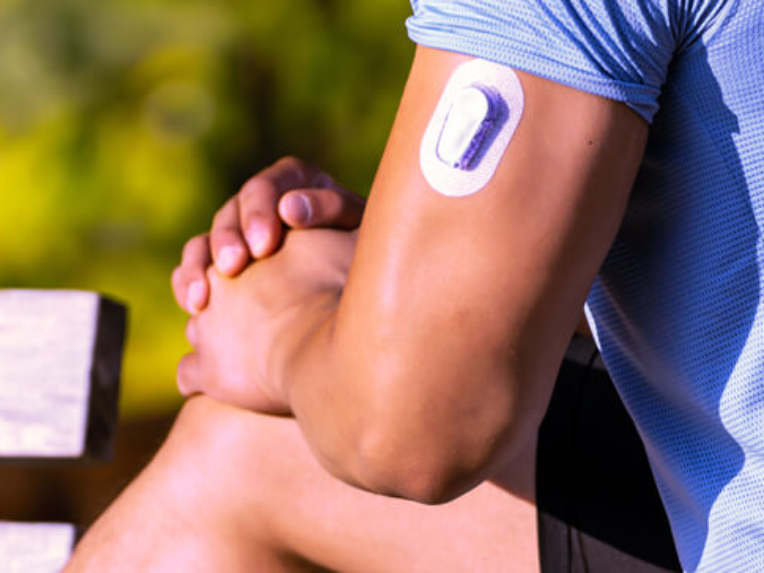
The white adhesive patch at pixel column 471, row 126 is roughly 3 cm across.
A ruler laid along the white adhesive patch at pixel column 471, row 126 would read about 6 cm.
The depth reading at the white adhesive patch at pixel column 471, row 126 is 80 cm.
